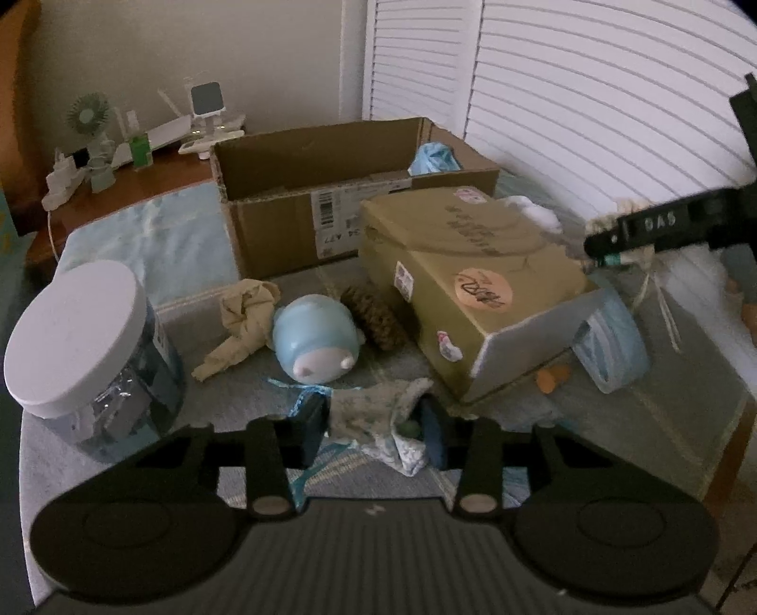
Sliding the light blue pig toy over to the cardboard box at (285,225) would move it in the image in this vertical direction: up.
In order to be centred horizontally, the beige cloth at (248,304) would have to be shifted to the right.
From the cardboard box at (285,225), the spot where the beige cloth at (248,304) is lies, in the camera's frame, 1.2 centimeters to the left, 5.4 centimeters down and 3.2 centimeters back.
